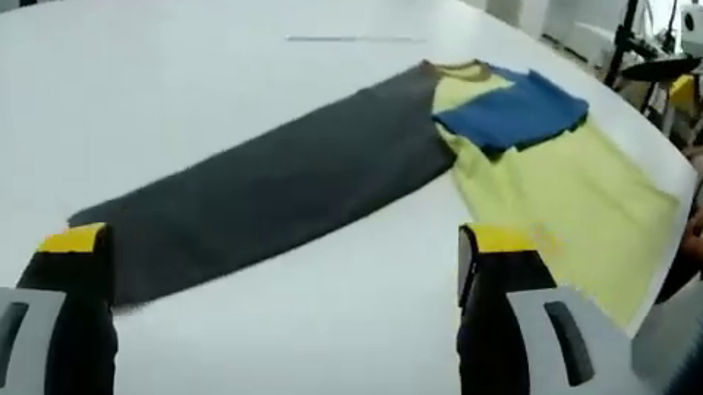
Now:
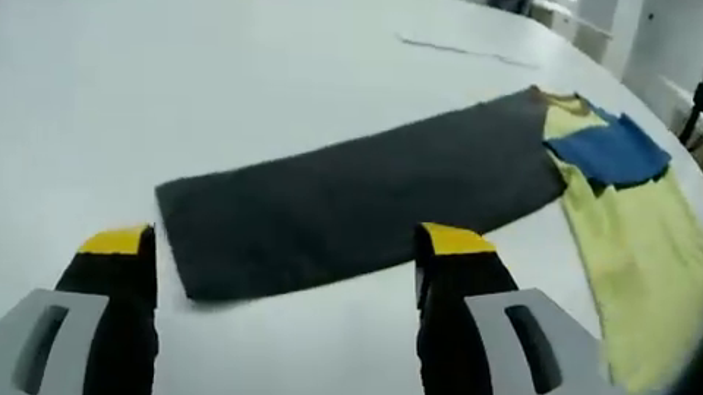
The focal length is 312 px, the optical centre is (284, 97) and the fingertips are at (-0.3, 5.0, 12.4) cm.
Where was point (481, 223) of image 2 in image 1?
[358, 208]
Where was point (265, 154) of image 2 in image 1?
[162, 170]
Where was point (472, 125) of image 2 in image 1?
[353, 112]
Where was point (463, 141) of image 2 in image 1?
[344, 130]
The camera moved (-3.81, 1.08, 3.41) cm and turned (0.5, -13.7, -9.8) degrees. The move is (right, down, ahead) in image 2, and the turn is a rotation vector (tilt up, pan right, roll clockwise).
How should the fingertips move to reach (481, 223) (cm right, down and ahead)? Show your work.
In image 1: (358, 208)
Lens distortion: too large to triangulate
Depth by eye ~ 16.5 cm
Right of the camera ~ 13.1 cm
Down from the camera ~ 8.4 cm
From the fingertips = (right, down, depth) - fingertips = (13.1, 8.4, 16.5) - (-0.3, 5.0, 12.4) = (13.4, 3.4, 4.1) cm
Would closing now pinch that exact spot? no
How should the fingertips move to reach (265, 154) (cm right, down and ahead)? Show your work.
In image 1: (162, 170)
Lens distortion: too large to triangulate
Depth by eye ~ 21.9 cm
Right of the camera = (x - centre x) * depth / focal length = (265 - 284) * 21.9 / 312 = -1.3 cm
Down from the camera = (y - centre y) * depth / focal length = (154 - 97) * 21.9 / 312 = 4.0 cm
From the fingertips = (right, down, depth) - fingertips = (-1.3, 4.0, 21.9) - (-0.3, 5.0, 12.4) = (-1.0, -1.0, 9.5) cm
Would closing now pinch that exact spot? no
